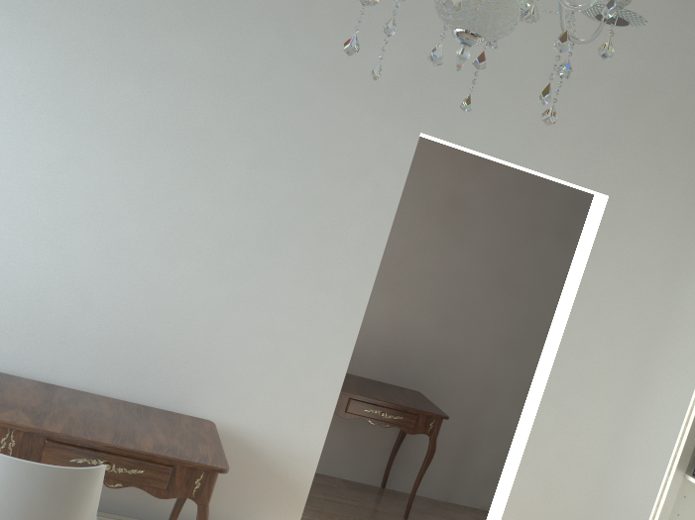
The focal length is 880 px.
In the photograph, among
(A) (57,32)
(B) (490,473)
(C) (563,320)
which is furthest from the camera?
(B) (490,473)

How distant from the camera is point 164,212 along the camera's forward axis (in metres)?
3.40

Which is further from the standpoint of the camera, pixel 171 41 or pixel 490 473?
pixel 490 473

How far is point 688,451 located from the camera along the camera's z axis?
3624 mm

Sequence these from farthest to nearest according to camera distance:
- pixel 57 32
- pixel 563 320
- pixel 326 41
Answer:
1. pixel 563 320
2. pixel 326 41
3. pixel 57 32

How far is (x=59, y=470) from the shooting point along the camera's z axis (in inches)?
94.0

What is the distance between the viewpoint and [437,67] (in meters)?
3.59

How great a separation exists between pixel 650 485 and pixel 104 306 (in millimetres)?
2612

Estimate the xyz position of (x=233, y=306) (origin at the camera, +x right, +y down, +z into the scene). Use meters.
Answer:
(-0.46, 0.19, 3.51)

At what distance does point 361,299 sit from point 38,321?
1.28m

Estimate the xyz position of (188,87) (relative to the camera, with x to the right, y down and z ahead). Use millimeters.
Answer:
(-605, -657, 3360)

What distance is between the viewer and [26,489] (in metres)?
2.37

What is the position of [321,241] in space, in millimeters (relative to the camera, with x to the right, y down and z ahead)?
(-105, -76, 3566)

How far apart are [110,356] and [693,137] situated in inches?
105

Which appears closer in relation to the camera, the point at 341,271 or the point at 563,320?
the point at 341,271

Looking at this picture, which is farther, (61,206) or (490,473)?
(490,473)

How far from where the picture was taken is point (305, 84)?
3468 millimetres

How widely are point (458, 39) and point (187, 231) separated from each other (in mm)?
2025

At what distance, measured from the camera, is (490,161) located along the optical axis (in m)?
5.43

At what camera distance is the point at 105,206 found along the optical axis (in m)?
3.34

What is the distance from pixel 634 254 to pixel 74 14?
2.52 m

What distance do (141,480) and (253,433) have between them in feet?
2.57

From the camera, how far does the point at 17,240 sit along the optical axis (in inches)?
129
